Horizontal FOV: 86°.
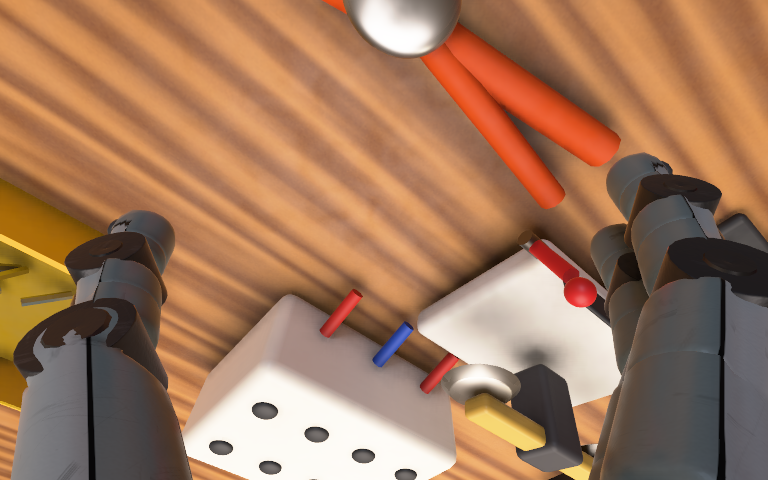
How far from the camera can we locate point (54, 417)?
0.06 m

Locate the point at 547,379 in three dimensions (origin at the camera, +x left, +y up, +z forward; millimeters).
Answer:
(-175, -150, 440)

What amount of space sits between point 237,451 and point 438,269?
32.2 cm

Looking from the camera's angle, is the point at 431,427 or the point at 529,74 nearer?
the point at 529,74

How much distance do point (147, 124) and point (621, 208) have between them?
410 millimetres

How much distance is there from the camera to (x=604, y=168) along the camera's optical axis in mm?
399

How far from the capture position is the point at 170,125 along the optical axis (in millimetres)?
386

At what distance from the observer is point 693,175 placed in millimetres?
400

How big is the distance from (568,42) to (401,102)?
0.474 ft

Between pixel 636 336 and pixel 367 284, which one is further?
pixel 367 284

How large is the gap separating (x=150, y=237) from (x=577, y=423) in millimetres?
705

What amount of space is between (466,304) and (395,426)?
0.531 feet

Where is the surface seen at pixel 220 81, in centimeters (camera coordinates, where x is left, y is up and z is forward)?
(14.4, 14.0, 36.2)

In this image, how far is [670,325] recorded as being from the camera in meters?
0.06

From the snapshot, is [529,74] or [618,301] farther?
[529,74]

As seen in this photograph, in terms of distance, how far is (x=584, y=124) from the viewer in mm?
344

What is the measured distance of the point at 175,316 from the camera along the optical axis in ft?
1.74

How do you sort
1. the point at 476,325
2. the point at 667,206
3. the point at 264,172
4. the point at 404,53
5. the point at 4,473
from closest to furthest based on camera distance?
the point at 667,206
the point at 404,53
the point at 264,172
the point at 476,325
the point at 4,473

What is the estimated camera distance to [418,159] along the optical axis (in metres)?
0.40

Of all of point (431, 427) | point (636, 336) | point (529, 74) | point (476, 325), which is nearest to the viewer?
point (636, 336)

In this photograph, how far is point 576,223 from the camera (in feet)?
1.43

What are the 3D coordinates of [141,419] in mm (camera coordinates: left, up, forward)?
(37, -27, 62)

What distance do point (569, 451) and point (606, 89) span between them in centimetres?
33.7
